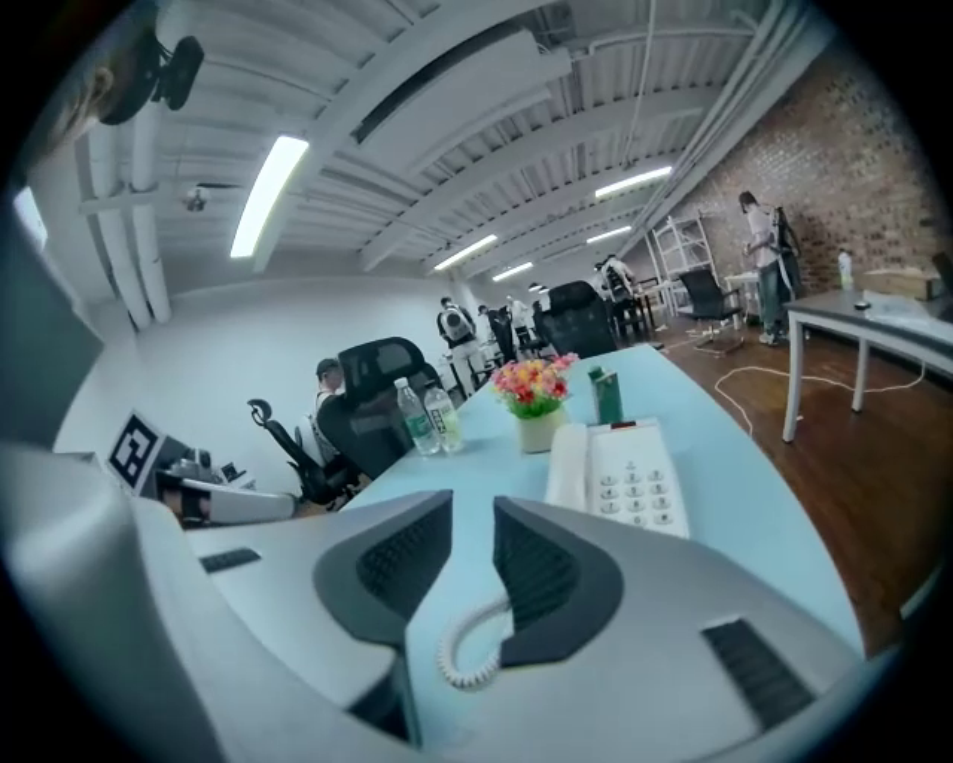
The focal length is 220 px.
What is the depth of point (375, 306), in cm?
335.5
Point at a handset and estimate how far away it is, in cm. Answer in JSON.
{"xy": [571, 465], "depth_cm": 29.0}
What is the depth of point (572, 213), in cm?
397.8
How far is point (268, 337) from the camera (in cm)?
201.3
